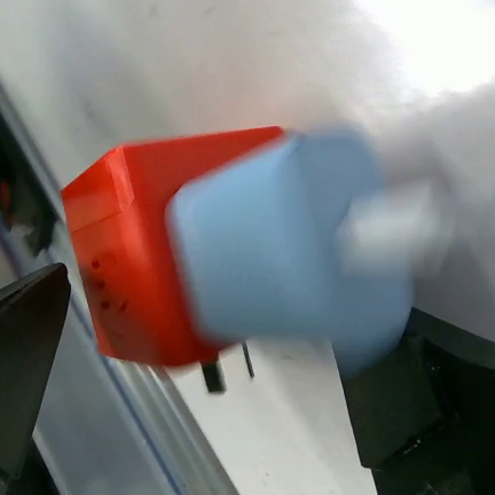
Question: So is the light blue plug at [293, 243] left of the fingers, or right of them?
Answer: I'm going with right.

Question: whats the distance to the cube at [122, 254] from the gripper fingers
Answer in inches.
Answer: The fingertips are 1.5 inches from the cube at [122, 254].

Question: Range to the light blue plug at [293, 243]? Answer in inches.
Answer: Roughly 3.2 inches from the viewpoint.

